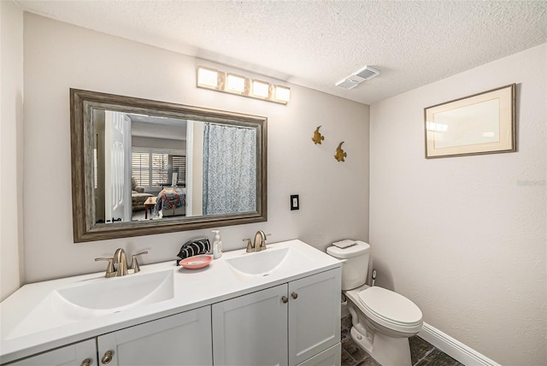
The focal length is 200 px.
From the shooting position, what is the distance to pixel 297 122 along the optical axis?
69.5 inches

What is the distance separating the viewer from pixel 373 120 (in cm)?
219

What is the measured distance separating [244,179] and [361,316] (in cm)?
156

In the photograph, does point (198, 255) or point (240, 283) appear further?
point (198, 255)

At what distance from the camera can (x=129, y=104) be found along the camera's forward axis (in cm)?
117

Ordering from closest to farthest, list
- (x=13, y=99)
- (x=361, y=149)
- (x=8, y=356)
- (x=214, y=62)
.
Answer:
1. (x=8, y=356)
2. (x=13, y=99)
3. (x=214, y=62)
4. (x=361, y=149)

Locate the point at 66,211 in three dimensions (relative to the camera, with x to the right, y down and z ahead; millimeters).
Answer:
(-1122, 155, 1068)

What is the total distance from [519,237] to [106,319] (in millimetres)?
2339

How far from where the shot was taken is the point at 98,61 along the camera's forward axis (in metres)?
1.12

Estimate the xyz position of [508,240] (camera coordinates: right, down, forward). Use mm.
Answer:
(1586, 390, 1334)

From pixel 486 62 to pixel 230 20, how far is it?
1.78m

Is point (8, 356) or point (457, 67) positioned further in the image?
point (457, 67)

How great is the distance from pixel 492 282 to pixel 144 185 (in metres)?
2.46

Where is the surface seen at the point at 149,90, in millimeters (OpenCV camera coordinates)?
(-780, -581, 1237)

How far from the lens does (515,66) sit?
4.23ft

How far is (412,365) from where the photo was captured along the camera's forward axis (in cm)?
152

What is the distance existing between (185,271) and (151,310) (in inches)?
13.5

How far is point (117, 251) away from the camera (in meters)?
1.11

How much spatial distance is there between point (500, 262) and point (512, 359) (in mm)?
632

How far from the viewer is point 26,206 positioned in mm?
1000

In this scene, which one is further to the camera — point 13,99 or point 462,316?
point 462,316

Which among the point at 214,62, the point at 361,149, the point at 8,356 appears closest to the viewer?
the point at 8,356

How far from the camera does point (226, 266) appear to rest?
125 centimetres
